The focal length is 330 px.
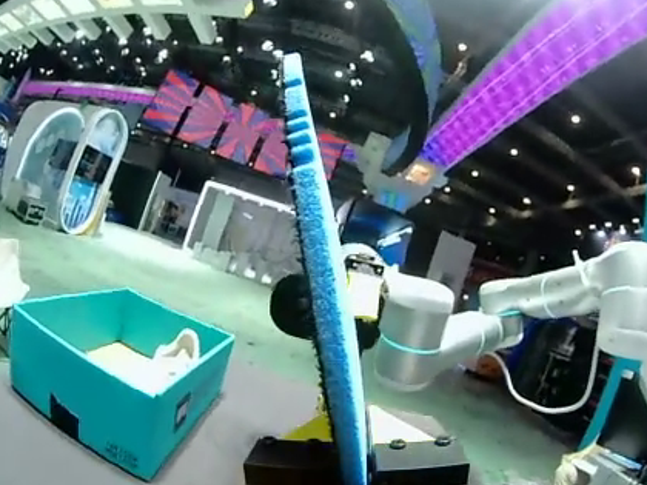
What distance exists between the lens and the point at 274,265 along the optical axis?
663.0 centimetres

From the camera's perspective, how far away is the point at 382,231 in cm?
675.5

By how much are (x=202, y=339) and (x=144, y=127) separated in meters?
7.523

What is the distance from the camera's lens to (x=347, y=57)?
16.514 feet

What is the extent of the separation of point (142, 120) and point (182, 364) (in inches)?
304.55

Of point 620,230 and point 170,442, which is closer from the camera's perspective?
point 170,442

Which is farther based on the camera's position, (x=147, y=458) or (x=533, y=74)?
(x=533, y=74)

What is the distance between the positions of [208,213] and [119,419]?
6913mm

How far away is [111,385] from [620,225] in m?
7.899

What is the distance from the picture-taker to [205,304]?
4.329m

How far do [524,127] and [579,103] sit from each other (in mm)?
1214

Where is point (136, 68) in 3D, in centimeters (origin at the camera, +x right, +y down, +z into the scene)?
(-470.5, -439.0, 621.0)

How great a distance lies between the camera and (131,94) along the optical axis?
20.273ft

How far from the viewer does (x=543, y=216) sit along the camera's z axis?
6.138 metres

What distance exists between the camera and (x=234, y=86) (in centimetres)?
678.8

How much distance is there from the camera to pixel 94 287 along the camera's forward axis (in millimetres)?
3104

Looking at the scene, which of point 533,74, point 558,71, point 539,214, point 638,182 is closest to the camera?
point 558,71

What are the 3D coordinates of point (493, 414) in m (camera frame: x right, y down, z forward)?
(1.982, 2.015, 3.074)

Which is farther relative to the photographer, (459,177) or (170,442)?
(459,177)

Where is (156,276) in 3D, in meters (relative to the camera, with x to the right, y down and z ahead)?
(-2.657, 0.438, 4.664)

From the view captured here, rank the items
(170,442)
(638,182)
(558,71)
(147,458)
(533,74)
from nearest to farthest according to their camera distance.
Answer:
1. (147,458)
2. (170,442)
3. (558,71)
4. (533,74)
5. (638,182)

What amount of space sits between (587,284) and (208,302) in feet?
15.231

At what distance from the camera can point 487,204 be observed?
647.7cm
